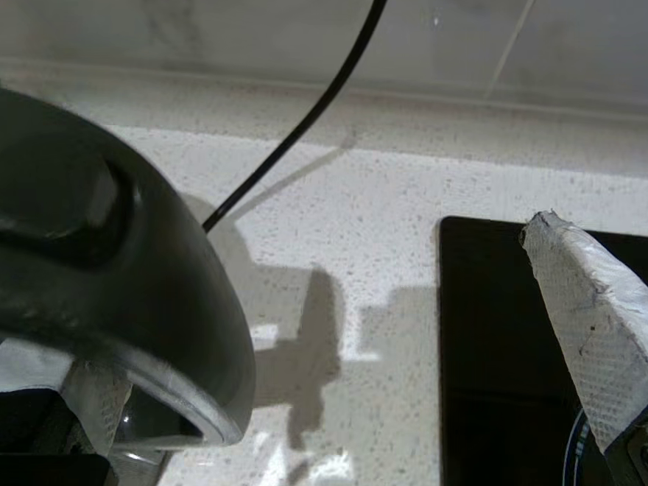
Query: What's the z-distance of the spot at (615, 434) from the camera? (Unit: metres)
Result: 0.087m
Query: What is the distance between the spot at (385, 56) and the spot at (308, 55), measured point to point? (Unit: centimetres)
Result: 5.1cm
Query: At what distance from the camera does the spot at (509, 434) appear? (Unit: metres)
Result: 0.271m
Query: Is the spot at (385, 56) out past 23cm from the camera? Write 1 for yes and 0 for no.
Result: 1
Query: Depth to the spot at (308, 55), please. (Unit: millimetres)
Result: 325mm
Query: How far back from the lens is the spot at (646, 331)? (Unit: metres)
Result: 0.084m
